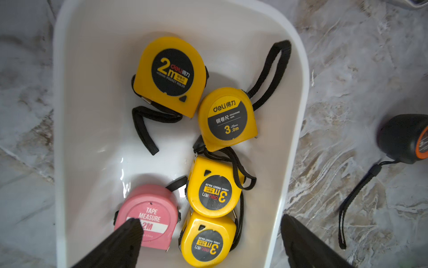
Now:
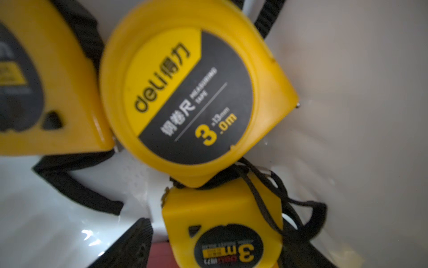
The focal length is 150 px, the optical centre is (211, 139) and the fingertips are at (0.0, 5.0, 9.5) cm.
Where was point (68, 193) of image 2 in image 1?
[139, 129]
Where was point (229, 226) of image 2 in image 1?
[222, 177]
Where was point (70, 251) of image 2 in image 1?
[109, 164]
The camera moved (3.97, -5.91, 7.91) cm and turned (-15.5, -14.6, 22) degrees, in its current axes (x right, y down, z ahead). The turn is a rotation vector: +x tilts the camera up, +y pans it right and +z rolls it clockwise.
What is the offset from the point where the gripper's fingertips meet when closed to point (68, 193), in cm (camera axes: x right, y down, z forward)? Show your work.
In image 1: (139, 129)
Lens distortion: small
Without the rotation = (139, 129) rotated by (15.5, 14.6, -22) degrees = (174, 110)
Disparity in x = 174 - 68 = 106 px
Pixels from centre = 174 - 211 = -37 px
Depth = (focal length * move right - pixels from centre * move ahead) / disparity = (150 * 3.97 - (-37) * 7.91) / 106 = (595.5 - (-292.67)) / 106 = 888.17 / 106 = 8.4 cm
Right of the camera ≈ -8.0 cm
Down from the camera ≈ 2.8 cm
From the fingertips = (right, down, depth) - fingertips = (-8.0, 2.8, 8.4) - (0.0, 5.0, 9.5) = (-8.0, -2.2, -1.1) cm
Between the fingers? no
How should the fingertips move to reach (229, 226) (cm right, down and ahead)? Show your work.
In image 1: (222, 177)
Lens distortion: small
Without the rotation = (222, 177) rotated by (15.5, 14.6, -22) degrees = (267, 123)
Disparity in y = 123 - 226 = -103 px
Pixels from centre = 123 - 139 = -16 px
Depth = (focal length * move down - pixels from centre * move ahead) / disparity = (150 * (-5.91) - (-16) * 7.91) / (-103) = (-886.5 - (-126.56)) / (-103) = -759.94 / (-103) = 7.4 cm
Right of the camera ≈ 0.9 cm
Down from the camera ≈ 4.0 cm
From the fingertips = (right, down, depth) - fingertips = (0.9, 4.0, 7.4) - (0.0, 5.0, 9.5) = (0.9, -1.0, -2.1) cm
Between the fingers? no
